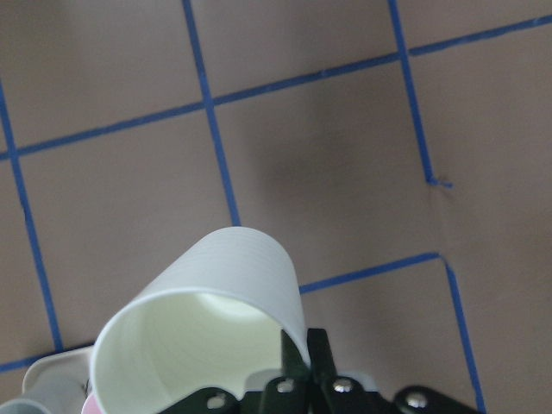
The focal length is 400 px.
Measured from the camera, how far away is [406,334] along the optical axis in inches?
19.28

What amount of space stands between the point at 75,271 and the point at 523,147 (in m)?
0.562

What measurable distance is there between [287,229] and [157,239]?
0.513 feet

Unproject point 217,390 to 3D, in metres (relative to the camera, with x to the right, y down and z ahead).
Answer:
(-0.016, 0.049, 0.107)

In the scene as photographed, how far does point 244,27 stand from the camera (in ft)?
1.561

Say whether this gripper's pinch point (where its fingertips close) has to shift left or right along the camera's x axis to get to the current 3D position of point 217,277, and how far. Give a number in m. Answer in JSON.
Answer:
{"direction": "left", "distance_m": 0.034}

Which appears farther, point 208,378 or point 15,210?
point 15,210

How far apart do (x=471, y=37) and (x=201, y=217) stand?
393 mm

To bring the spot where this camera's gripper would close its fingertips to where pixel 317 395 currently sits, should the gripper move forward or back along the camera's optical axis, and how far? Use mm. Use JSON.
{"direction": "back", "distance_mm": 38}

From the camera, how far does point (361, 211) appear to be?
485 millimetres

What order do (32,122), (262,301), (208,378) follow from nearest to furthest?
1. (262,301)
2. (208,378)
3. (32,122)

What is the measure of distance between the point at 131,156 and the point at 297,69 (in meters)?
0.224

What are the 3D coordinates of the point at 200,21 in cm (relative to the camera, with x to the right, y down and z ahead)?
(-9.2, -22.3, 47.4)

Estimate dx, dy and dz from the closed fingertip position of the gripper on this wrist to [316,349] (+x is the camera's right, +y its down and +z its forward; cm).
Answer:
(0.1, -0.9, -2.2)

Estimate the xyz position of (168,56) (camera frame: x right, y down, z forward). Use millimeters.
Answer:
(-130, -181, 474)

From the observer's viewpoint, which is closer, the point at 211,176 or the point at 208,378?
the point at 208,378

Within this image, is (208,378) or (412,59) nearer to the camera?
(208,378)

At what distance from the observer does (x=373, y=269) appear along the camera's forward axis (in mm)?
487

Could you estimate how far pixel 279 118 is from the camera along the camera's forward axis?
48.0 centimetres

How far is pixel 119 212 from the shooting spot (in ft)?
1.564

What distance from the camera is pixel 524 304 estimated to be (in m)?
0.493

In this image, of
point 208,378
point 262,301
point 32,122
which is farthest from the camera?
point 32,122

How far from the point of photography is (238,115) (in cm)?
47.8

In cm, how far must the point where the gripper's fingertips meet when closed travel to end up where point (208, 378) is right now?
5.1

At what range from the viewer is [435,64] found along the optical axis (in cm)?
48.3

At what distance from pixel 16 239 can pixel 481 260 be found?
22.06 inches

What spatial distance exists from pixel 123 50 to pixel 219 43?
11.3 cm
